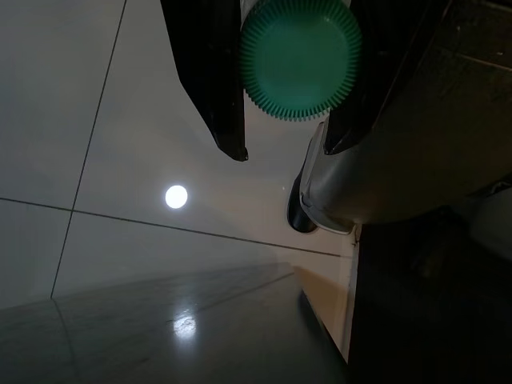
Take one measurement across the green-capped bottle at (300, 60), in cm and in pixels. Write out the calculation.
True size ≈ 2.8 cm
Opposite edges: (239, 60), (362, 60)
Size in pixels = 362 - 239 = 123 px
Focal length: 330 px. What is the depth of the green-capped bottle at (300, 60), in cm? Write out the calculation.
Distance = focal length · true size / size in pixels = 330 · 2.8 / 123 = 7.5 cm
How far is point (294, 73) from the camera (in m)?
0.08
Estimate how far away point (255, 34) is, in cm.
7.1
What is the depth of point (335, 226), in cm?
43.6
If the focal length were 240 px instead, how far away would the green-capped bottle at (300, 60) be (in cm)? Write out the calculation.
Distance = focal length · true size / size in pixels = 240 · 2.8 / 123 = 5.5 cm
